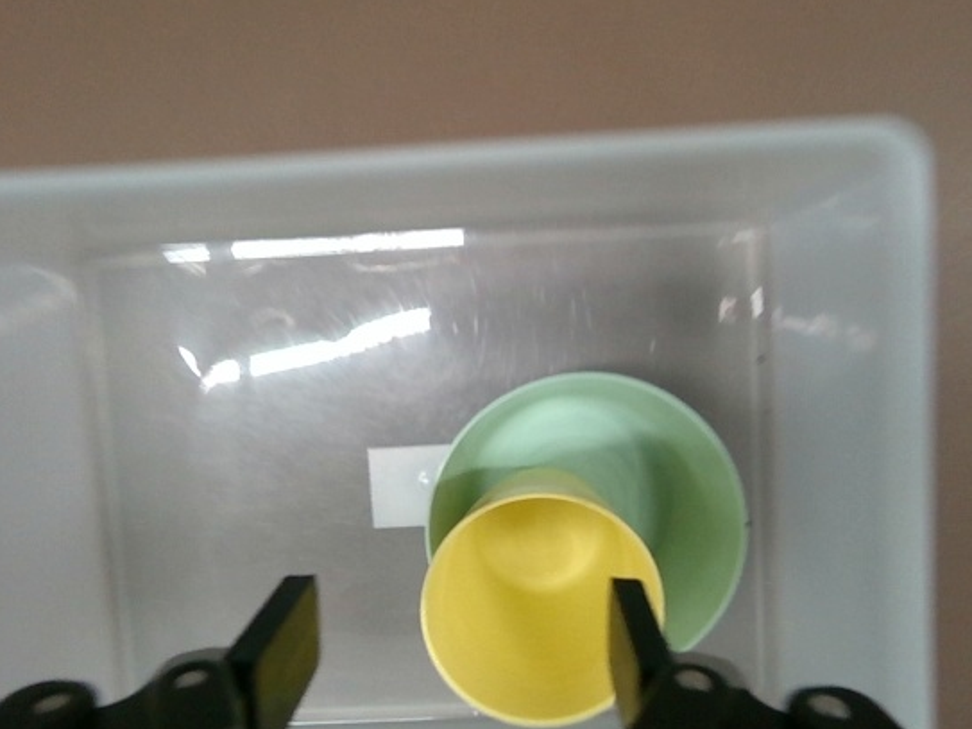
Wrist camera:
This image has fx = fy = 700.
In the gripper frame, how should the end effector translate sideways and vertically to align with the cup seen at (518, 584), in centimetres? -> right 1.6 centimeters, down 4.0 centimeters
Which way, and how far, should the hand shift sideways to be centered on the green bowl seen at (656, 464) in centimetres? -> right 7.4 centimeters
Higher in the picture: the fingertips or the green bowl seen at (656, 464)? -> the green bowl seen at (656, 464)
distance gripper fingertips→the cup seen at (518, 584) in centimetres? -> 13.8 centimeters
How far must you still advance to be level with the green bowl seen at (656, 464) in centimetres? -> 13.3 centimeters
